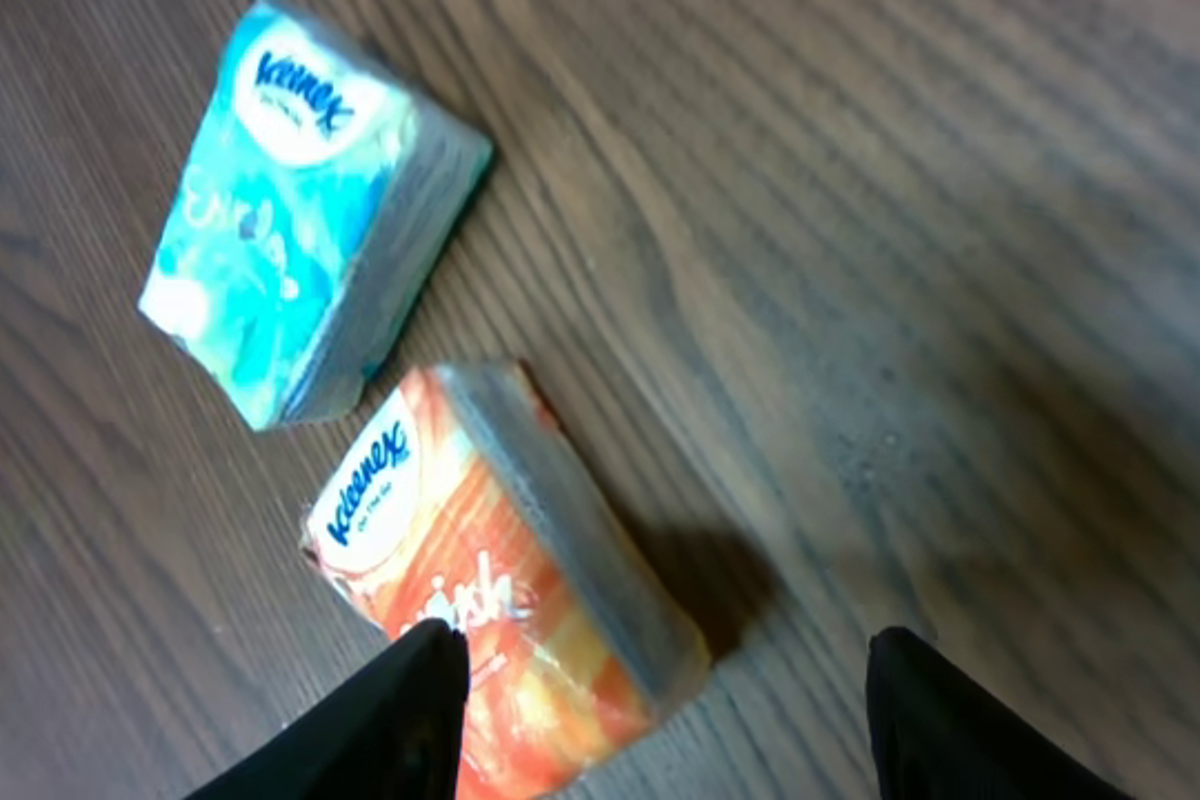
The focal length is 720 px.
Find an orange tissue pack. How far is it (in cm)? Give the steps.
Position in the image: (501, 612)
Endpoints: (377, 412), (608, 758)
Apparent size = sqrt((608 - 377)^2 + (758 - 412)^2) = 416 px
Physical size ≈ 7.2 cm
Depth = focal length * physical size / apparent size = 720 * 7.2 / 416 = 12.5 cm
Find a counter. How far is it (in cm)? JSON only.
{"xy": [1090, 267], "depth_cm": 11.3}
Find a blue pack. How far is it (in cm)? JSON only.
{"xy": [301, 212], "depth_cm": 13.7}
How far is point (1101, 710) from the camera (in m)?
0.114
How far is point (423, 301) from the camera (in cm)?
16.3
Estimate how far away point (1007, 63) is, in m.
0.117
